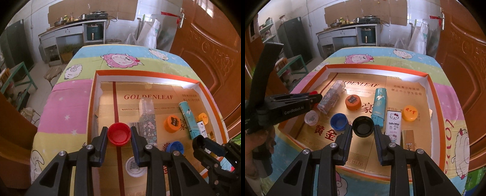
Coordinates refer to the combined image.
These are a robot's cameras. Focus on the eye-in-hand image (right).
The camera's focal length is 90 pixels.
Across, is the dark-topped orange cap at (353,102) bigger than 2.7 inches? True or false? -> False.
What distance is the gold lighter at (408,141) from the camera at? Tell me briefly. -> It's roughly 4.4 inches from the lens.
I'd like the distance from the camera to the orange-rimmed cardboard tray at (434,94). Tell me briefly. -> 6.0 inches or so.
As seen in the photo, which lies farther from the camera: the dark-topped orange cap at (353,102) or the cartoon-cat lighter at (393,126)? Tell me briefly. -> It's the dark-topped orange cap.
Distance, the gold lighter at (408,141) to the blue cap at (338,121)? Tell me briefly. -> The distance is about 4.6 inches.
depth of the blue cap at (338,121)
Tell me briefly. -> About 6.1 inches.
